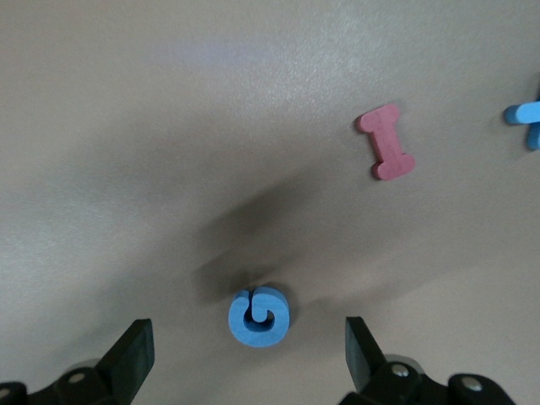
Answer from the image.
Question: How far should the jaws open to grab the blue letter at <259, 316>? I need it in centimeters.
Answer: 3.2 centimeters

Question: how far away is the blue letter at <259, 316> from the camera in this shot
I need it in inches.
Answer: 6.7 inches

